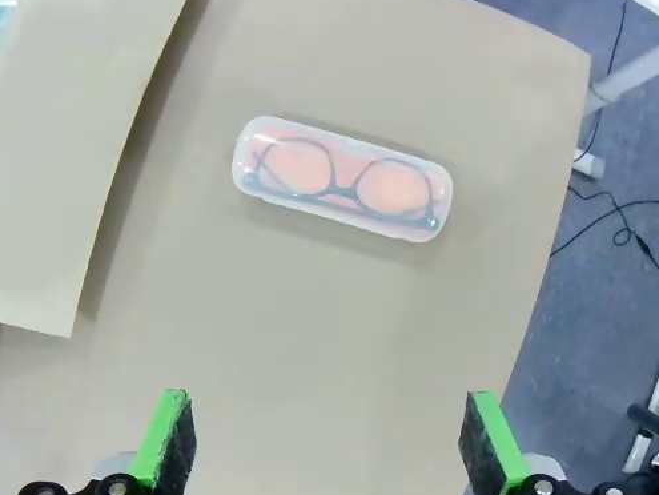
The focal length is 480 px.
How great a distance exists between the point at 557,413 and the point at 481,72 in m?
1.180

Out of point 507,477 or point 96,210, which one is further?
point 96,210

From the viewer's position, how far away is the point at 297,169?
35.4cm

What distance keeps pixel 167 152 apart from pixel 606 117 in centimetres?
131.8

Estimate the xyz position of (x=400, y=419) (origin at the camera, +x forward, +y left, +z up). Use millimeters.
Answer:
(363, -56, -137)

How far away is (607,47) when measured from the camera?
48.08 inches

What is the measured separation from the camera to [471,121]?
36.7 centimetres

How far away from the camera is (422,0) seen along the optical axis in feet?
1.207

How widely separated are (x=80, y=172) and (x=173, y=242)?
0.093 m

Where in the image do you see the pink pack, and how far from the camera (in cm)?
[344, 193], 35.3 cm

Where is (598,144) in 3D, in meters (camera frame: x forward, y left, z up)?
(1.229, -0.778, 0.311)

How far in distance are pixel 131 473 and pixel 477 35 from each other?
396 millimetres

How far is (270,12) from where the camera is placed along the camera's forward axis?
1.212ft

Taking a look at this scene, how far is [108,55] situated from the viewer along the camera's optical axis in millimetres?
322

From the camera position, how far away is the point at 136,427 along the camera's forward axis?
1.206 feet

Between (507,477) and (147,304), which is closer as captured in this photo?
(507,477)

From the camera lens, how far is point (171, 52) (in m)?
0.370
